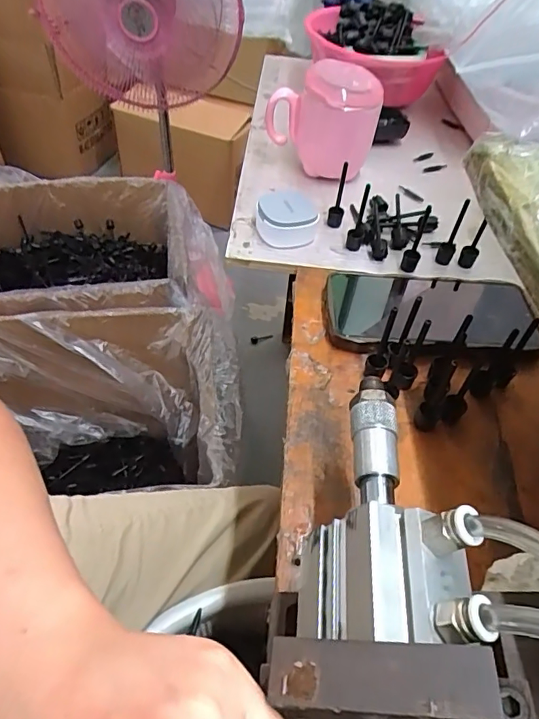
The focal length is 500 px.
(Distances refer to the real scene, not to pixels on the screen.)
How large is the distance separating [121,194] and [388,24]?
1.937 feet

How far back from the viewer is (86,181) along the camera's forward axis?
38.56 inches

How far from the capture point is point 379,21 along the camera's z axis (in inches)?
23.98

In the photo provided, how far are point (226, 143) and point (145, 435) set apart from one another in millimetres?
902

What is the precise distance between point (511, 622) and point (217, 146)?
1.518 meters

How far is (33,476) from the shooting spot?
259mm

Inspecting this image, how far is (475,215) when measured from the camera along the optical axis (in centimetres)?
50.2

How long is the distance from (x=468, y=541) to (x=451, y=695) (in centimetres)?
5.2

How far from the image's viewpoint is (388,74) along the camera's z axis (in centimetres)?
58.2

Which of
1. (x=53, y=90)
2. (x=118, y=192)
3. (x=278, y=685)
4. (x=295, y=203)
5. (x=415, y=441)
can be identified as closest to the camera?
(x=278, y=685)

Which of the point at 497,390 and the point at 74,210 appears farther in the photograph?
the point at 74,210

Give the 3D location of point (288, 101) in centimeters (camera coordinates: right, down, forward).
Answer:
(1.8, -25.1, 48.8)

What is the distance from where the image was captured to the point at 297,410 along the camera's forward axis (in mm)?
343

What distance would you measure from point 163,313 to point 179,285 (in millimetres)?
83

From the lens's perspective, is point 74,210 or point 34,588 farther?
point 74,210

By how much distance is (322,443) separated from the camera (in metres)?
0.327

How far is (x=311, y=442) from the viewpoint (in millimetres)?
328

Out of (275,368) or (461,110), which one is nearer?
(461,110)

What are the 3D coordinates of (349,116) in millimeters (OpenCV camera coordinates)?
(75, -227, 468)

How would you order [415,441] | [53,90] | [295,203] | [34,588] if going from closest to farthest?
[34,588] → [415,441] → [295,203] → [53,90]

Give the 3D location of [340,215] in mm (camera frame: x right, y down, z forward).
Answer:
(68, -137, 477)

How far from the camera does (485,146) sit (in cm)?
29.8

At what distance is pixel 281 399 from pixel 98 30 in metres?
0.836
